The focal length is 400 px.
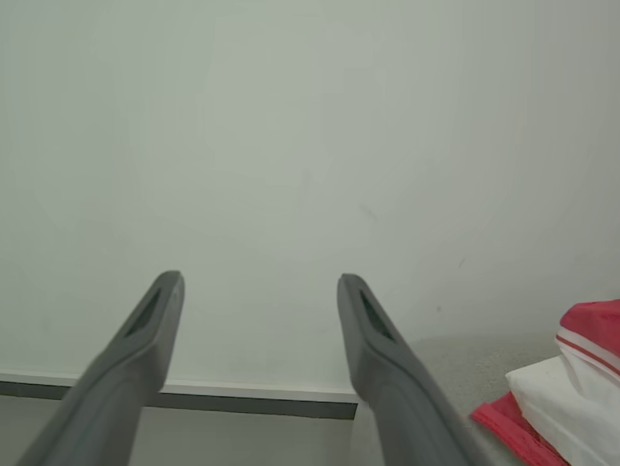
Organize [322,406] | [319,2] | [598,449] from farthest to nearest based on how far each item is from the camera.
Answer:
[322,406], [319,2], [598,449]

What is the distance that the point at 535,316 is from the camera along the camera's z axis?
0.71m

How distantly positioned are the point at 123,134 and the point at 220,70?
194 mm

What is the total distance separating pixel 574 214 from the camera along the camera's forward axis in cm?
66.0

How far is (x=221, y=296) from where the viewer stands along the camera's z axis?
0.71 meters

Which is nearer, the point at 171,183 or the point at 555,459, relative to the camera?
the point at 555,459

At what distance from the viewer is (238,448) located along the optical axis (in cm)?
69.5

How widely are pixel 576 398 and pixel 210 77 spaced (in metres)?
0.59

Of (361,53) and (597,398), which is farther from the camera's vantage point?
(361,53)

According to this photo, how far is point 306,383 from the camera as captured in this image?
762 mm

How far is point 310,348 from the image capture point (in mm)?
739

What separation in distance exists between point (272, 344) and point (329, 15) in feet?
1.82

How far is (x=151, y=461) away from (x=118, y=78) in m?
0.67

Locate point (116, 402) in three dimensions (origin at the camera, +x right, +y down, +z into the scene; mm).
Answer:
(-35, 31, 65)

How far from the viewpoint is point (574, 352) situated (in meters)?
0.32

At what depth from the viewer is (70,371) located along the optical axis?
2.484 ft

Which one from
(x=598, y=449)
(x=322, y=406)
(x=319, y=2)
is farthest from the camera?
(x=322, y=406)

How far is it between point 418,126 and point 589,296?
41.5 centimetres

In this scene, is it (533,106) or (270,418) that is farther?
(270,418)

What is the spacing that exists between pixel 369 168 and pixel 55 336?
697 millimetres

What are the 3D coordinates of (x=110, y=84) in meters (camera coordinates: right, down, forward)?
(-0.321, -0.238, 0.602)

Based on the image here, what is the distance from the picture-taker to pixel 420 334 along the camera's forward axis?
2.385ft

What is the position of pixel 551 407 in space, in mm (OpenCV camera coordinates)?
(170, 123, 284)
